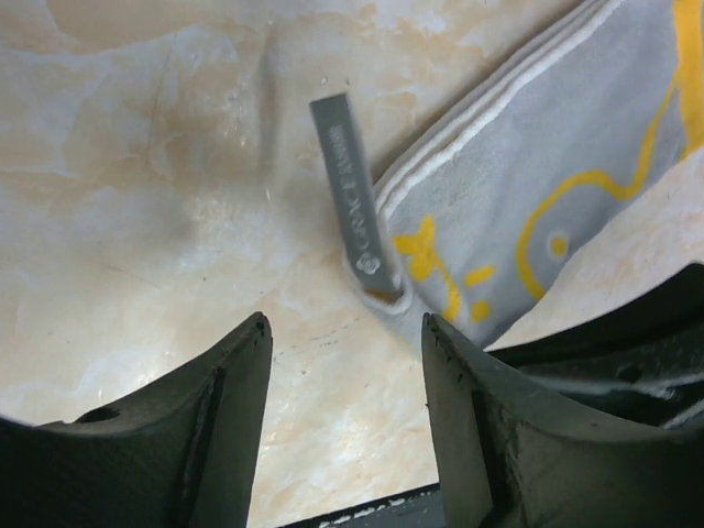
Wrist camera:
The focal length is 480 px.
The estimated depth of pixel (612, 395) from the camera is 20.0 centimetres.
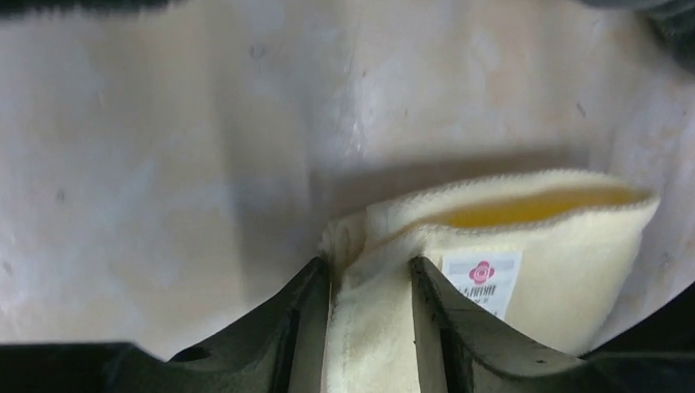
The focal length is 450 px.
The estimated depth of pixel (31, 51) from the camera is 10.8 centimetres.
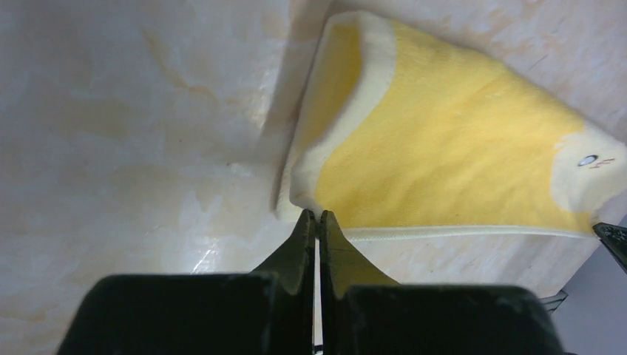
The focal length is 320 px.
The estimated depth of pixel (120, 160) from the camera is 12.9 centimetres.
